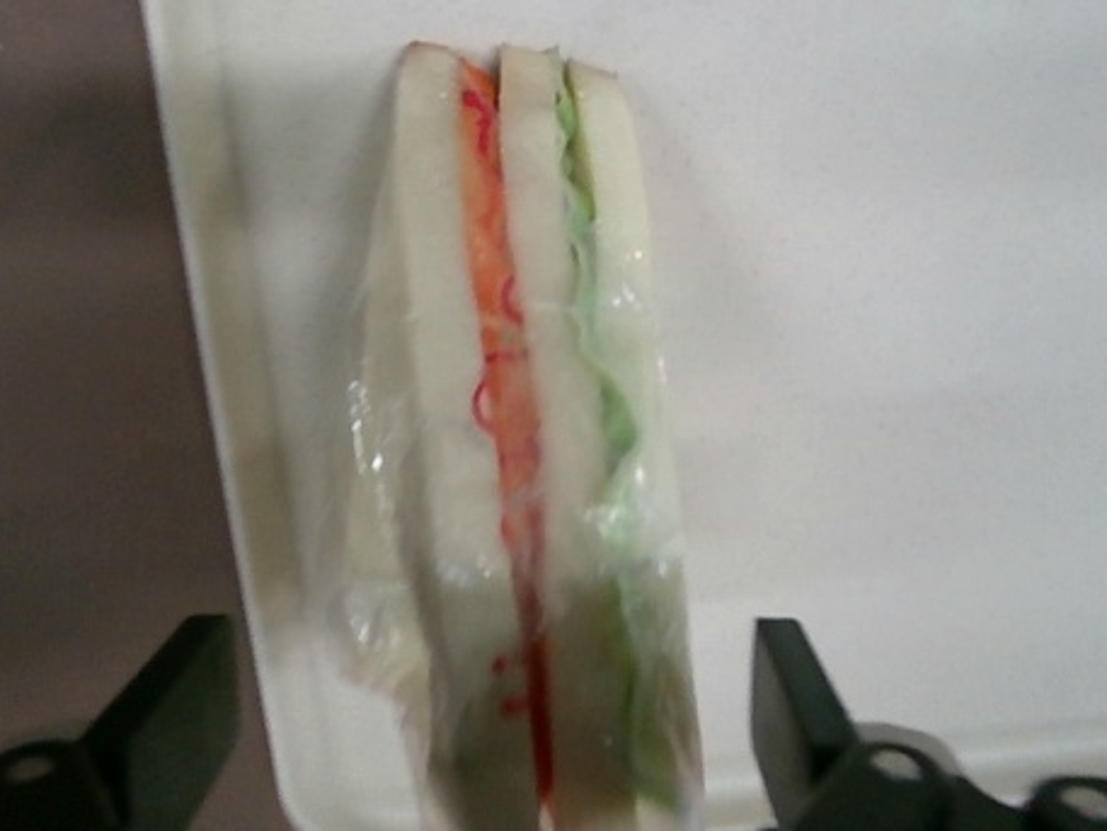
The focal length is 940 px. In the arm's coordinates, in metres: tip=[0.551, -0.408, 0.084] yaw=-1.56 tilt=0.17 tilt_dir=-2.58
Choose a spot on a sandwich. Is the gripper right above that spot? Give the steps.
Sandwich: pixel (529, 517)
Where the gripper would land: (501, 635)
Error right in the image ~ 0.005 m
Error up in the image ~ 0.029 m
Image right, in the arm's axes = (cos(yaw), sin(yaw)) = (cos(-1.56), sin(-1.56)) = (0.011, -1.000)
Image up, in the arm's axes = (-sin(yaw), cos(yaw)) = (1.000, 0.011)
Move = error right * image right + error up * image up = 0.005 * (0.011, -1.000) + 0.029 * (1.000, 0.011) = (0.029, -0.005) m
Target = tip + move = (0.551, -0.408) + (0.029, -0.005) = (0.580, -0.413) m
Distance to move = sqrt(0.029**2 + (-0.005)**2) = 0.029 m
Lined up (within 0.02 m)? 0.029 >= 0.02, so no
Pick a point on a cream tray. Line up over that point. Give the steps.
Cream tray: pixel (1050, 226)
Where the gripper would land: (501, 635)
Error right in the image ~ 0.139 m
Error up in the image ~ 0.054 m
Image right, in the arm's axes = (cos(yaw), sin(yaw)) = (cos(-1.56), sin(-1.56)) = (0.011, -1.000)
Image up, in the arm's axes = (-sin(yaw), cos(yaw)) = (1.000, 0.011)
Move = error right * image right + error up * image up = 0.139 * (0.011, -1.000) + 0.054 * (1.000, 0.011) = (0.056, -0.138) m
Target = tip + move = (0.551, -0.408) + (0.056, -0.138) = (0.607, -0.546) m
Distance to move = sqrt(0.056**2 + (-0.138)**2) = 0.149 m
Lined up already (within 0.02 m)? 0.149 >= 0.02, so no
